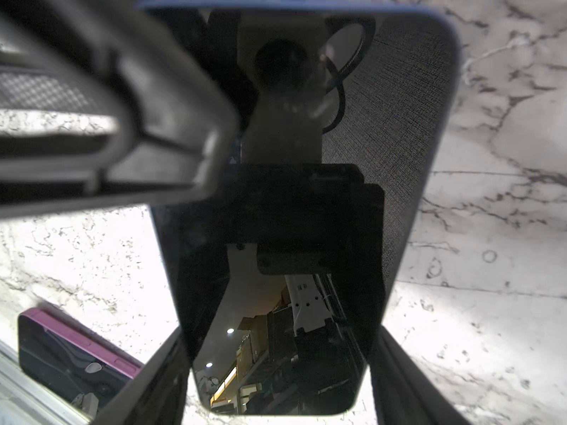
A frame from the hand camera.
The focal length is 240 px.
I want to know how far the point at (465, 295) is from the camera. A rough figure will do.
11 centimetres
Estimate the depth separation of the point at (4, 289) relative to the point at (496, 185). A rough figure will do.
11 centimetres
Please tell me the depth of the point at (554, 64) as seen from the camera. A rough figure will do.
8 centimetres
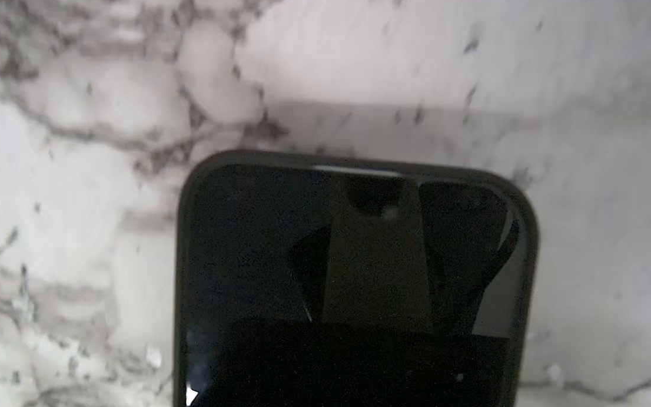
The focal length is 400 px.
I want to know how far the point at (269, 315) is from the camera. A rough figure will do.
8 centimetres
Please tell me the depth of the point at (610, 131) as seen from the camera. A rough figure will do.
9 centimetres
